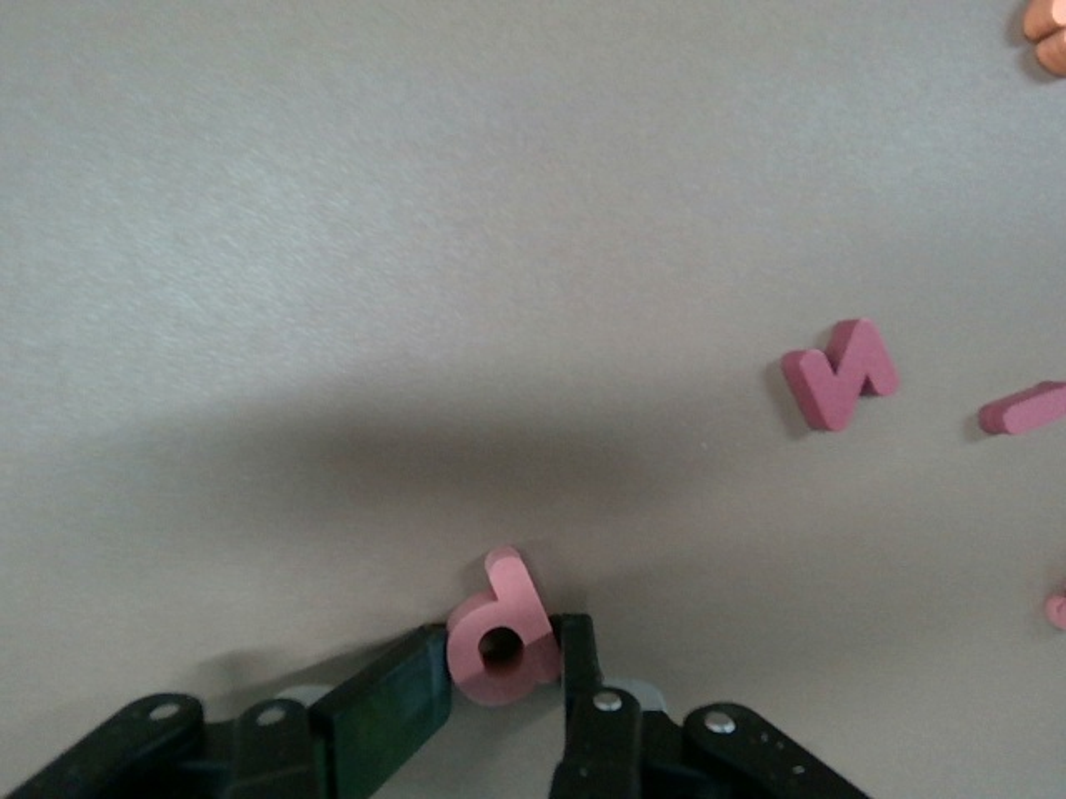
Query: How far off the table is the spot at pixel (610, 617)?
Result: The spot at pixel (610, 617) is 0.0 in above the table.
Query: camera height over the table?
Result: The camera is 5.8 in above the table.
